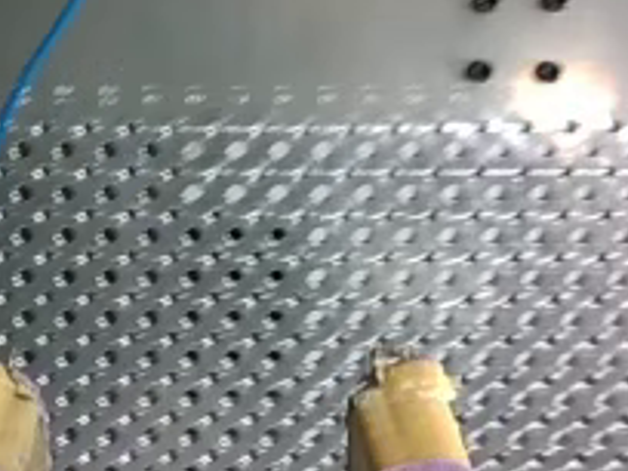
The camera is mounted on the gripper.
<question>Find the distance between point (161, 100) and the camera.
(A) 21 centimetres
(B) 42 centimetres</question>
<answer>B</answer>
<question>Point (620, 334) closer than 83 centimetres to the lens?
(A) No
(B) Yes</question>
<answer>B</answer>
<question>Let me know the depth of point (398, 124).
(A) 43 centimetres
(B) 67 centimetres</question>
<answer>A</answer>
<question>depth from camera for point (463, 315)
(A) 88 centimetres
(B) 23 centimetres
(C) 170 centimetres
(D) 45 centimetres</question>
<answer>D</answer>
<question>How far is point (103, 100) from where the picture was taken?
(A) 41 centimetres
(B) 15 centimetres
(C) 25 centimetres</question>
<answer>A</answer>
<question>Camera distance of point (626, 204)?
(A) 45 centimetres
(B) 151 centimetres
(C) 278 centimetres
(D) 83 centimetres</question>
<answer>A</answer>
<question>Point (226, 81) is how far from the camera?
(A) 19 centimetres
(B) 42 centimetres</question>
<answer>B</answer>
